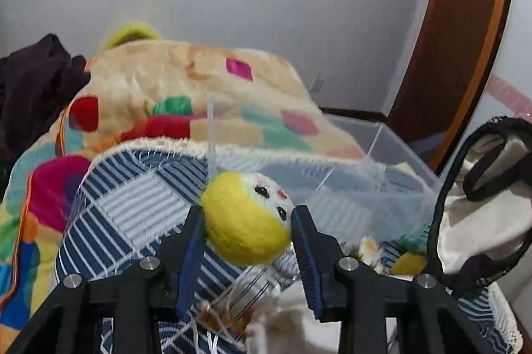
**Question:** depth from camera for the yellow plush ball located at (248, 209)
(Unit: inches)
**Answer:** Around 4.3 in.

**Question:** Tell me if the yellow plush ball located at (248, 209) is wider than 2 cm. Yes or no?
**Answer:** Yes.

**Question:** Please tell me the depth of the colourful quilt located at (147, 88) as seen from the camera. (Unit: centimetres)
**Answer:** Around 61.8 cm.

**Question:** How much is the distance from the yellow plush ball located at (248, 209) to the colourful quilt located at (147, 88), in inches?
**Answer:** Around 23.4 in.

